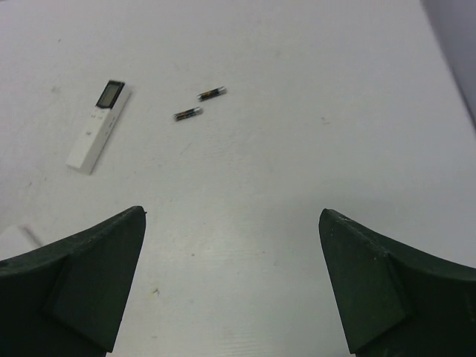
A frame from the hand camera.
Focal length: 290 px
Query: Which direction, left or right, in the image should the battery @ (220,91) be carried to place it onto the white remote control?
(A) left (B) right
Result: A
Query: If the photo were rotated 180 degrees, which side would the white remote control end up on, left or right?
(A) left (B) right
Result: B
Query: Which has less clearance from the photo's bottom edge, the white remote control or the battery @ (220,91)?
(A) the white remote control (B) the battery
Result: A
